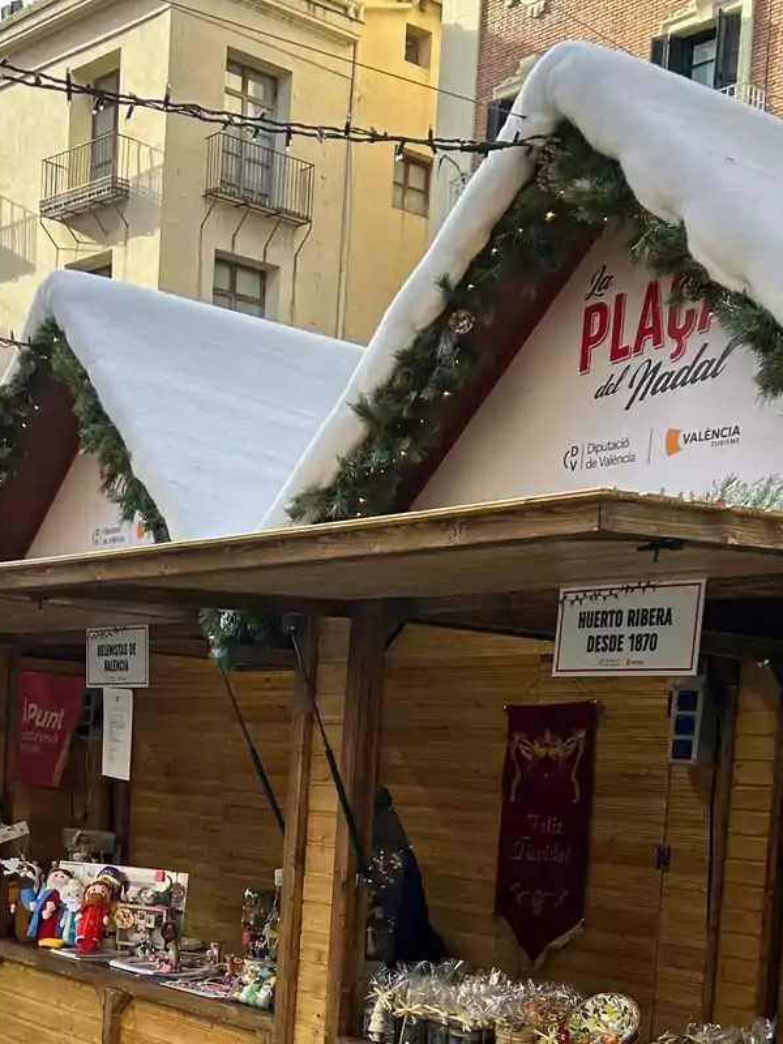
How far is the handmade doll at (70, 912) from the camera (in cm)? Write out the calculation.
Opposite edges: (71, 879), (70, 946)
Actual size ≈ 33.2 cm
Size in the image = √((71 − 70)² + (946 − 879)²) = 67 px
Focal length ≈ 1420 px
Depth = focal length × actual size ÷ size in the image = 1420 × 33.2 ÷ 67 = 703.6 cm
